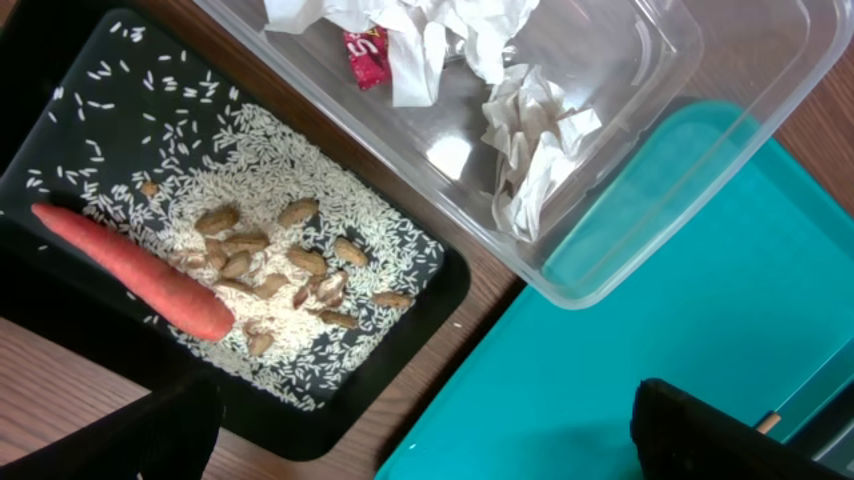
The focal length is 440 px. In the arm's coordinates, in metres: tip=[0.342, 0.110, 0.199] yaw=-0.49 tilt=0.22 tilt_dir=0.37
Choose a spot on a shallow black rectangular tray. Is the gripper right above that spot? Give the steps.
Shallow black rectangular tray: at (63, 300)
Going straight down, the gripper lands at: (382, 205)
Offset right in the image ≈ -0.203 m
Offset up in the image ≈ -0.056 m
Image right, in the arm's axes = (cos(yaw), sin(yaw)) = (cos(-0.49), sin(-0.49)) = (0.882, -0.471)
Image up, in the arm's axes = (-sin(yaw), cos(yaw)) = (0.471, 0.882)
Move = offset right × image right + offset up × image up = -0.203 × (0.882, -0.471) + (-0.056) × (0.471, 0.882) = (-0.205, 0.046) m
New position = tip + move = (0.342, 0.110) + (-0.205, 0.046) = (0.137, 0.156) m
Distance to move = √((-0.205)² + 0.046²) = 0.210 m
Lined up (within 0.02 m)? 0.210 ≥ 0.02, so no
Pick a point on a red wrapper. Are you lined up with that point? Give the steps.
Red wrapper: at (366, 44)
Going straight down, the gripper lands at: (382, 205)
Offset right in the image ≈ -0.009 m
Offset up in the image ≈ 0.094 m
Image right, in the arm's axes = (cos(yaw), sin(yaw)) = (cos(-0.49), sin(-0.49)) = (0.882, -0.471)
Image up, in the arm's axes = (-sin(yaw), cos(yaw)) = (0.471, 0.882)
Move = offset right × image right + offset up × image up = -0.009 × (0.882, -0.471) + 0.094 × (0.471, 0.882) = (0.036, 0.087) m
New position = tip + move = (0.342, 0.110) + (0.036, 0.087) = (0.378, 0.197) m
Distance to move = √(0.036² + 0.087²) = 0.094 m
Lined up (within 0.02 m)? 0.094 ≥ 0.02, so no
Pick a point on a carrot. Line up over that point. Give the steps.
Carrot: at (176, 295)
Going straight down, the gripper lands at: (382, 205)
Offset right in the image ≈ -0.130 m
Offset up in the image ≈ -0.050 m
Image right, in the arm's axes = (cos(yaw), sin(yaw)) = (cos(-0.49), sin(-0.49)) = (0.882, -0.471)
Image up, in the arm's axes = (-sin(yaw), cos(yaw)) = (0.471, 0.882)
Move = offset right × image right + offset up × image up = -0.130 × (0.882, -0.471) + (-0.050) × (0.471, 0.882) = (-0.138, 0.017) m
New position = tip + move = (0.342, 0.110) + (-0.138, 0.017) = (0.204, 0.127) m
Distance to move = √((-0.138)² + 0.017²) = 0.139 m
Already lined up (within 0.02 m)? 0.139 ≥ 0.02, so no
